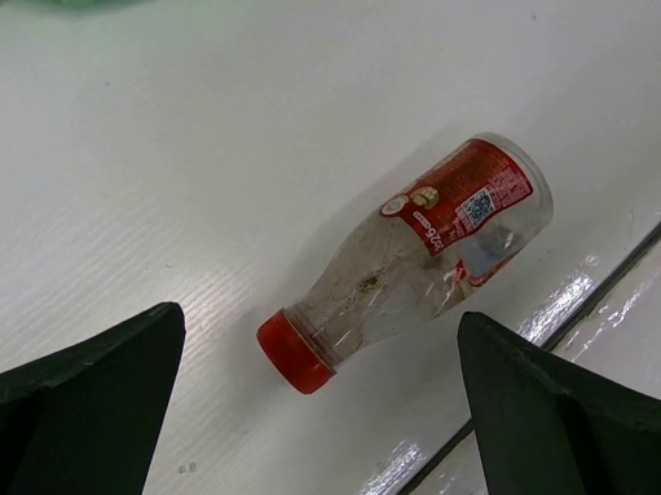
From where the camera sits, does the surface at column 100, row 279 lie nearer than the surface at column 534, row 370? Nope
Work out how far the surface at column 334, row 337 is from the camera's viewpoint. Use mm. That's 225 mm.
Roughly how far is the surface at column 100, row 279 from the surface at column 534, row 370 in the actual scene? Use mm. Approximately 220 mm.
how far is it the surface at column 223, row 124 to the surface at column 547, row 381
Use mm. 221 mm or so.
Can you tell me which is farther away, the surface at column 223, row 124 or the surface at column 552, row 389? The surface at column 223, row 124, I'd say.
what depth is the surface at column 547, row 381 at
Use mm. Roughly 89 mm.
